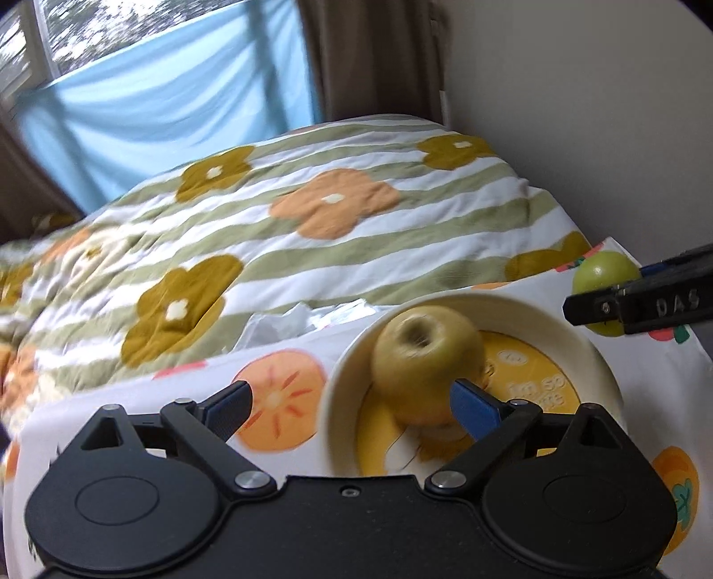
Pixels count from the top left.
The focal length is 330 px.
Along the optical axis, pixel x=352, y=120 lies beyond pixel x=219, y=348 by 57.1 cm.
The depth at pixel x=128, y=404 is 24.4 cm.
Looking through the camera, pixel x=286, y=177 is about 83.0 cm away.
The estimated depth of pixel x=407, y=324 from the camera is 18.8 cm.
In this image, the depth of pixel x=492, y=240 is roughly 57.2 cm.
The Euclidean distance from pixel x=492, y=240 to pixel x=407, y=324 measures 46.9 cm.
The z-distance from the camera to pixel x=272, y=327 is 40.9 cm.
